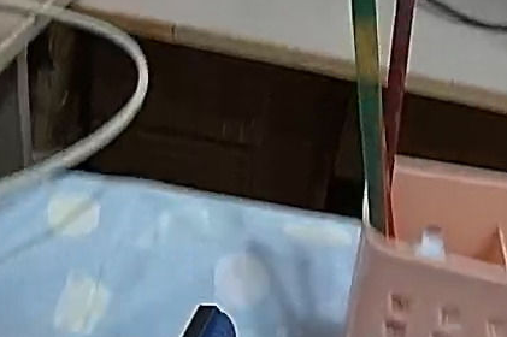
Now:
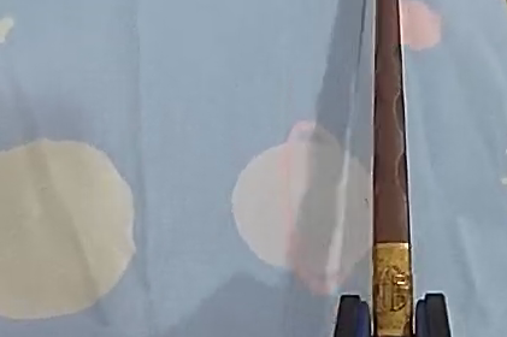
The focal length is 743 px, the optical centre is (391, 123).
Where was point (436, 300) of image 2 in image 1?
out of view
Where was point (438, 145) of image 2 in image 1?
out of view
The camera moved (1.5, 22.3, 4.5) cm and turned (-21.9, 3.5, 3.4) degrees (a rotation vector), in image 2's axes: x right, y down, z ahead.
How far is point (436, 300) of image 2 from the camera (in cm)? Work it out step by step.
In image 1: out of view, so can't triangulate
Depth: about 11.9 cm
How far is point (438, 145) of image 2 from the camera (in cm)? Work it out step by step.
In image 1: out of view, so can't triangulate
Depth: about 18.9 cm
